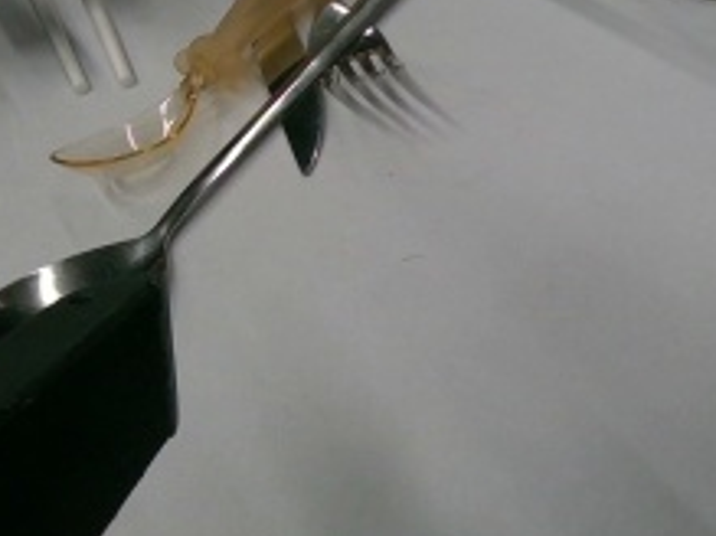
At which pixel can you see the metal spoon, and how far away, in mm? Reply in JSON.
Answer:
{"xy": [253, 135], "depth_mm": 201}

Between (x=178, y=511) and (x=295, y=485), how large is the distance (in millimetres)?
23

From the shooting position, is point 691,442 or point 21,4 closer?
point 691,442

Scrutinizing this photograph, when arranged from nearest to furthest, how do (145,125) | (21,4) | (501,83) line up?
(501,83)
(145,125)
(21,4)

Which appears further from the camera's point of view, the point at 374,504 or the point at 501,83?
the point at 501,83

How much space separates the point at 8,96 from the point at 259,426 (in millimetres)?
161

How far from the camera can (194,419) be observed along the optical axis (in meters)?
0.153

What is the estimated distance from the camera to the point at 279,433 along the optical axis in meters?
0.146

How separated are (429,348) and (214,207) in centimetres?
7.4

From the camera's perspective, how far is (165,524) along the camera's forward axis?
0.140m

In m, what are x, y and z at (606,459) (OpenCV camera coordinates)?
(0.046, 0.035, 0.127)

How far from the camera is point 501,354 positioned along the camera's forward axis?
0.145m

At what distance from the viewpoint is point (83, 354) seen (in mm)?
72

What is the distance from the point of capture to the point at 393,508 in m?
0.131

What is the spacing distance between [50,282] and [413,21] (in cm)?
13.1

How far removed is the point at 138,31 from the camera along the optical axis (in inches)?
10.04

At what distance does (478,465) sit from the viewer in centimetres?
13.2

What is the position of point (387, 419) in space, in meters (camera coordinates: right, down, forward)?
(0.006, 0.030, 0.143)
